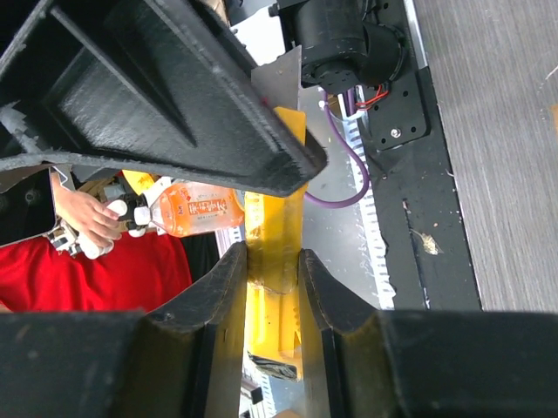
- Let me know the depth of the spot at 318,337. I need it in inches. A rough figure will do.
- 3 inches from the camera.
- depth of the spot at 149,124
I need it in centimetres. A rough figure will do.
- Around 10 centimetres.
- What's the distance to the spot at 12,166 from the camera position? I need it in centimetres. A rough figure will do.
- It's roughly 11 centimetres from the lens.
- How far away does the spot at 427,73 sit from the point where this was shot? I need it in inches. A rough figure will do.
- Around 14 inches.
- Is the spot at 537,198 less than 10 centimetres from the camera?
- no
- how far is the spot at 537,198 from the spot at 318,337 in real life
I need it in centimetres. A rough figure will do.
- approx 31 centimetres
